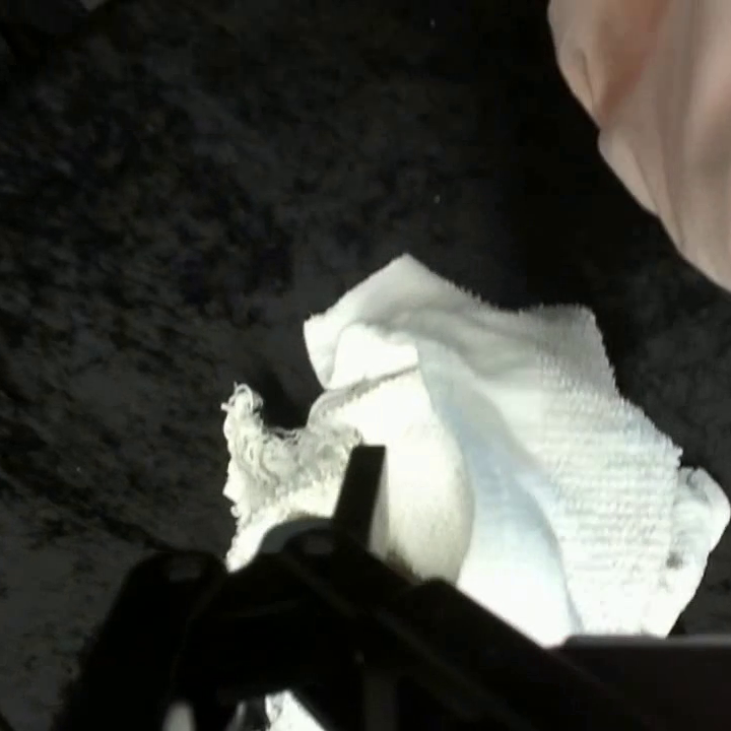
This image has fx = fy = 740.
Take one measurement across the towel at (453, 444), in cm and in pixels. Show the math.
True size ≈ 24.8 cm
Endpoints: (235, 392), (729, 511)
Size in pixels = sqrt((729 - 235)^2 + (511 - 392)^2) = 508 px
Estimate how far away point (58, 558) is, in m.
0.411
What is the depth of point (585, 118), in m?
0.316
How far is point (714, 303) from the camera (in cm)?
34.3
